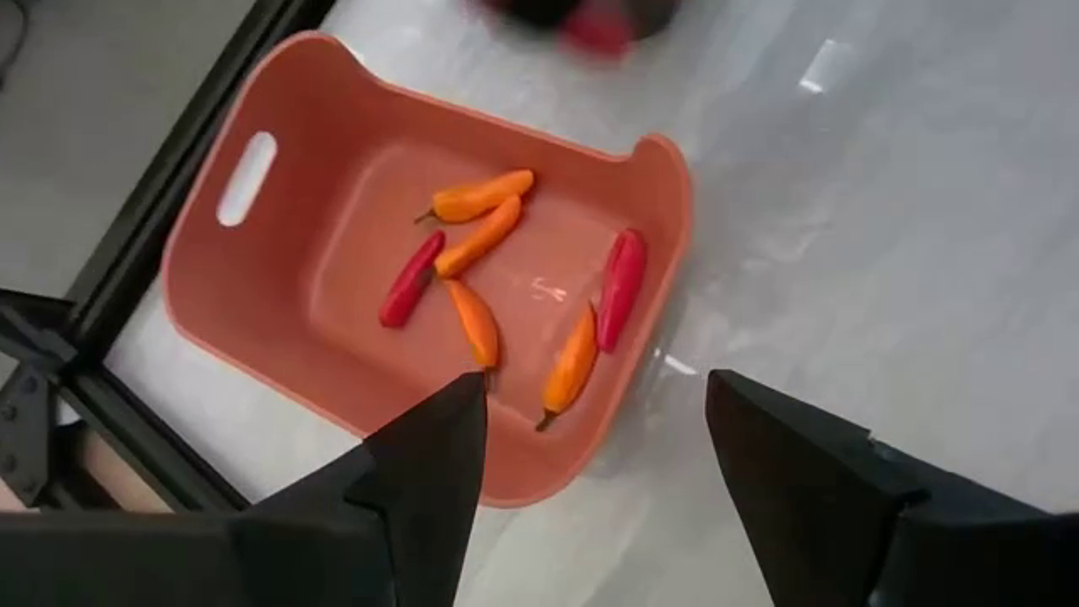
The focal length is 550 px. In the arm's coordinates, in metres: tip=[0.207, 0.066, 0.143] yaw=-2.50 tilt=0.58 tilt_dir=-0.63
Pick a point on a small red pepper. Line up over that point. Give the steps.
Small red pepper: at (417, 272)
Going straight down, the gripper lands at: (617, 411)
Offset right in the image: about -0.104 m
Offset up in the image: about 0.071 m
Image right, in the arm's axes = (cos(yaw), sin(yaw)) = (cos(-2.50), sin(-2.50)) = (-0.801, -0.598)
Image up, in the arm's axes = (-sin(yaw), cos(yaw)) = (0.598, -0.801)
Move = offset right * image right + offset up * image up = -0.104 * (-0.801, -0.598) + 0.071 * (0.598, -0.801) = (0.126, 0.005) m
Goal = tip + move = (0.207, 0.066) + (0.126, 0.005) = (0.333, 0.071) m
Distance to move = sqrt(0.126^2 + 0.005^2) = 0.126 m
Lined up already (within 0.02 m)? 0.126 >= 0.02, so no
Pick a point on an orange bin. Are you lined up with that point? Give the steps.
Orange bin: at (282, 270)
Going straight down, the gripper lands at: (617, 411)
Offset right in the image: about -0.177 m
Offset up in the image: about 0.074 m
Image right, in the arm's axes = (cos(yaw), sin(yaw)) = (cos(-2.50), sin(-2.50)) = (-0.801, -0.598)
Image up, in the arm's axes = (-sin(yaw), cos(yaw)) = (0.598, -0.801)
Move = offset right * image right + offset up * image up = -0.177 * (-0.801, -0.598) + 0.074 * (0.598, -0.801) = (0.186, 0.047) m
Goal = tip + move = (0.207, 0.066) + (0.186, 0.047) = (0.393, 0.113) m
Distance to move = sqrt(0.186^2 + 0.047^2) = 0.192 m
Lined up (within 0.02 m)? 0.192 >= 0.02, so no
